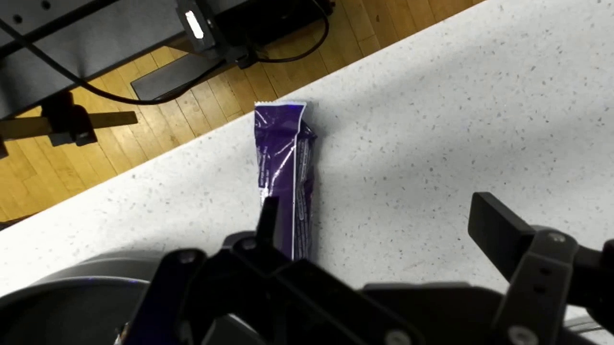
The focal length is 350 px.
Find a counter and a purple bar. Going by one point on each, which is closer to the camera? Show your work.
Counter: at (432, 144), depth ≈ 25.4 cm
Purple bar: at (281, 153), depth ≈ 22.7 cm
Compare the depths: 22.7 < 25.4
Closer: purple bar
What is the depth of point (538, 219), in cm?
26.8
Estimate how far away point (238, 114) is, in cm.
110.8
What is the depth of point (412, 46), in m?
0.238
